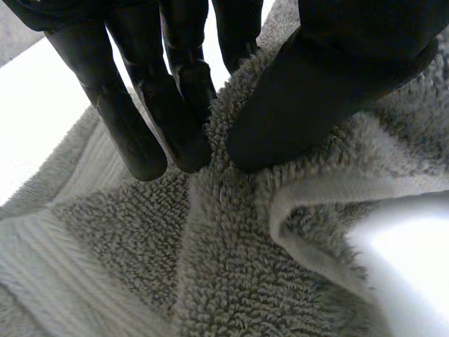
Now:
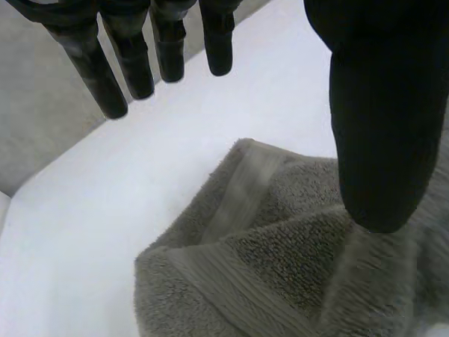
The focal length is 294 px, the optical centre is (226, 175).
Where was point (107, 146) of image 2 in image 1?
out of view
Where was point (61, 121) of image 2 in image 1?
out of view
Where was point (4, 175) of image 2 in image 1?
out of view
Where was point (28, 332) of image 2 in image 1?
out of view
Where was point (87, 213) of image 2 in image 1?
out of view
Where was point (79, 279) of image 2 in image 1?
out of view
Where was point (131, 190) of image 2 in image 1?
out of view
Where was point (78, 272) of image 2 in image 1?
out of view
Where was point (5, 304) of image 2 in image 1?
out of view
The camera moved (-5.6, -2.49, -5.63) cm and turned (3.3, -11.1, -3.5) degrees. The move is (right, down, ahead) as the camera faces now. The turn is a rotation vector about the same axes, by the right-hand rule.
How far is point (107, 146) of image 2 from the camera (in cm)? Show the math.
In image 1: out of view, so can't triangulate
Depth by eye ≈ 54.9 cm
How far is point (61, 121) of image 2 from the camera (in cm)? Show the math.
In image 1: out of view, so can't triangulate
Depth by eye ≈ 59.9 cm
